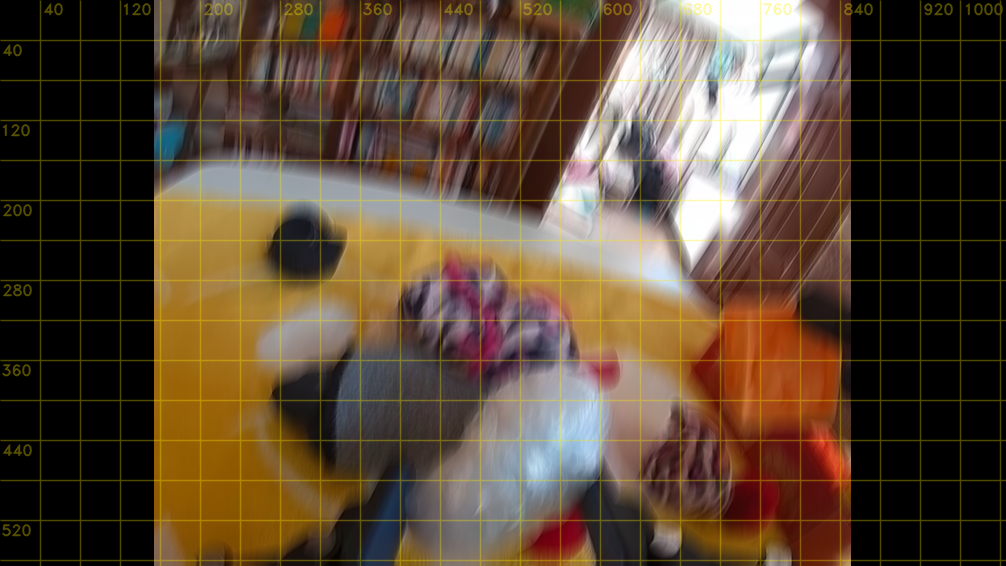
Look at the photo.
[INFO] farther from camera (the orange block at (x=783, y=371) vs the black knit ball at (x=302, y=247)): the black knit ball
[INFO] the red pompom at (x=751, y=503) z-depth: 0.179 meters
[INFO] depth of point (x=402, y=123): 1.458 meters
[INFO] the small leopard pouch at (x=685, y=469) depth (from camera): 0.183 meters
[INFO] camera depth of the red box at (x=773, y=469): 0.229 meters
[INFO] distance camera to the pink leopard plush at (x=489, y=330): 0.167 meters
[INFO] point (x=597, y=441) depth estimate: 0.100 meters
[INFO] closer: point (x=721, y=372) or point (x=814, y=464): point (x=814, y=464)
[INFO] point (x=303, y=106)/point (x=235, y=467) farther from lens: point (x=303, y=106)
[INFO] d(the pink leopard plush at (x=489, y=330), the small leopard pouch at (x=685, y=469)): 0.137 meters
